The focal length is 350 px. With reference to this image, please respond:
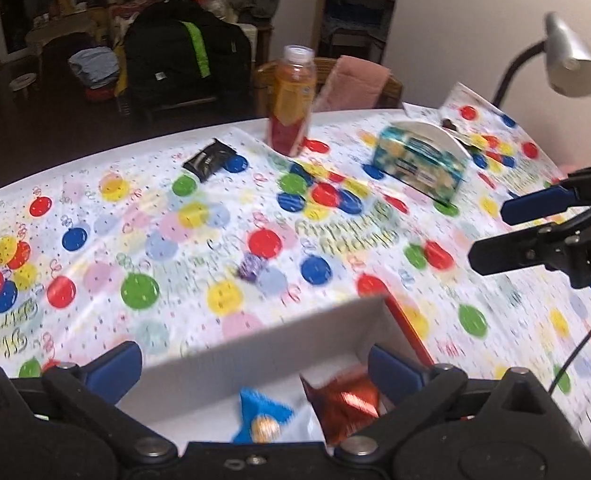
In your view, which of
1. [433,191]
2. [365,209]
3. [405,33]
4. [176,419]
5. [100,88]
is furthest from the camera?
[100,88]

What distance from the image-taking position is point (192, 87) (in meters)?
1.784

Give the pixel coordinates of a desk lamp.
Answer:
(570, 55)

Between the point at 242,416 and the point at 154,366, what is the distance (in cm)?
11.0

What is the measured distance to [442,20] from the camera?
3.076ft

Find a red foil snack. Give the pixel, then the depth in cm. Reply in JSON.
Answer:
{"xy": [344, 404], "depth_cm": 27.4}

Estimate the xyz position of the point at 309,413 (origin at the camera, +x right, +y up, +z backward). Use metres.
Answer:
(0.014, -0.141, -0.261)

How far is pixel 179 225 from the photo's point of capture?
449 mm

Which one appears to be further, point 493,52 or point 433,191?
point 493,52

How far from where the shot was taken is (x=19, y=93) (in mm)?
2190

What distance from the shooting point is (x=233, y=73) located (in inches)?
70.16

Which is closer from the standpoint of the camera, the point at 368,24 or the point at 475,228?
the point at 475,228

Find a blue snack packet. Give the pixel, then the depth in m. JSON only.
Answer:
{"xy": [259, 413], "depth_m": 0.272}

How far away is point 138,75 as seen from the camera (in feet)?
5.156

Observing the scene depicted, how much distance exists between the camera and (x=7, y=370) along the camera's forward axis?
26.6 centimetres

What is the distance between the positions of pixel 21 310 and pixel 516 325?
0.650 m

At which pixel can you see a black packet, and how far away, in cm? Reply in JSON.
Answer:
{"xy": [208, 159], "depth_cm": 51.5}

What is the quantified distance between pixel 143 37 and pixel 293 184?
5.116ft

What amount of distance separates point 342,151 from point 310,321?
1.402ft

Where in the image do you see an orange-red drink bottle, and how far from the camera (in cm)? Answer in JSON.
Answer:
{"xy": [292, 102], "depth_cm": 51.4}

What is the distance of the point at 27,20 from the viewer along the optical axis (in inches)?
108.82

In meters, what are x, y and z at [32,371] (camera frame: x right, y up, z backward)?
(-0.276, -0.137, -0.275)

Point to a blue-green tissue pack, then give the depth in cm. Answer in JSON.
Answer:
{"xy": [420, 159], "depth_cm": 54.2}
